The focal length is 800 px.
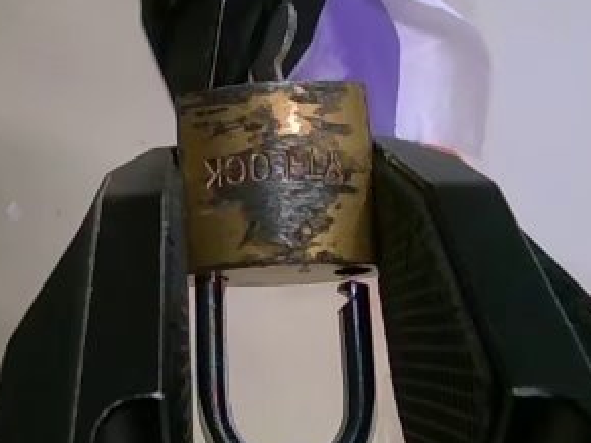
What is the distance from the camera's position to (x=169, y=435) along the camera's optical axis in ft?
0.207

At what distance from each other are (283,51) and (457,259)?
0.157 ft

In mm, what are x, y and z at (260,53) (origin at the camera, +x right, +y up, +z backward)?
(-5, 23, -109)

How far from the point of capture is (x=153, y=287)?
0.070m

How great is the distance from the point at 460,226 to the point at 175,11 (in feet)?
0.172

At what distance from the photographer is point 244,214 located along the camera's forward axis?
9.1 centimetres

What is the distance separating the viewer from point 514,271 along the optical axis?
73 mm

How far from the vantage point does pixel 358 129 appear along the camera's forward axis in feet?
0.315

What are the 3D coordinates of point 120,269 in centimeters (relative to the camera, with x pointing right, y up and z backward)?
(-1.6, -0.4, -7.3)

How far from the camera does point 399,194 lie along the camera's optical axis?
9.0 cm

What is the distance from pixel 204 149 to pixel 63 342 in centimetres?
3.5

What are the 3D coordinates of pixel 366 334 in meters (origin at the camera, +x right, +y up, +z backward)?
(0.008, -0.013, -0.102)

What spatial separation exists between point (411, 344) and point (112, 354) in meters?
0.033

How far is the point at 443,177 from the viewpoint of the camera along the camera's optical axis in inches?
3.46

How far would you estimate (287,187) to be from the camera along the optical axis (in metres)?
0.091

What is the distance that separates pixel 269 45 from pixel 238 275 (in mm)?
33

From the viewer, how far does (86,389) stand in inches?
2.45
